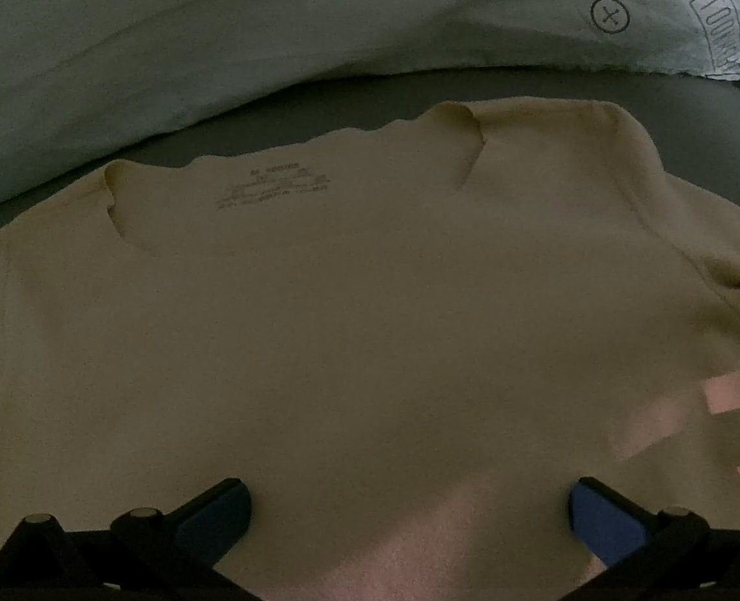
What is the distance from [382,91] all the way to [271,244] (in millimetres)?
139

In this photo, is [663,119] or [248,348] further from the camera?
[663,119]

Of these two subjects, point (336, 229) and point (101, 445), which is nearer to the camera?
point (101, 445)

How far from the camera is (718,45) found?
280mm

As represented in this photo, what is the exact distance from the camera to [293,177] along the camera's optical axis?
23.4 cm

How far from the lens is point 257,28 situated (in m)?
0.234

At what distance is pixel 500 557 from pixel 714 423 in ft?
0.299

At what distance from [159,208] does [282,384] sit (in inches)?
4.94

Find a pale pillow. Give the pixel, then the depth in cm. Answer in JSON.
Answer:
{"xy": [281, 7], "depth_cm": 22.6}

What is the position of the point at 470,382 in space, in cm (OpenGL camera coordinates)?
(3.4, -2.7, -16.2)

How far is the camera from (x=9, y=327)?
194 millimetres

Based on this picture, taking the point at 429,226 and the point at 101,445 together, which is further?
the point at 429,226

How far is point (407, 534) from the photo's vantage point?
132mm

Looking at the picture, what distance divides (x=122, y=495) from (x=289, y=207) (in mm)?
141

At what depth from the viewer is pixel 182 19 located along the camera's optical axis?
0.702 ft

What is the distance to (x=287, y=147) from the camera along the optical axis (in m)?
0.248

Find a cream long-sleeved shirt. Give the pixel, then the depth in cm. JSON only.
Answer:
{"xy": [385, 313], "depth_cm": 18.2}

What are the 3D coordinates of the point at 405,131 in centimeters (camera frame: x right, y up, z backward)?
(1.7, 9.1, -25.0)

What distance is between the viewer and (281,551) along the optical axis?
0.435 feet
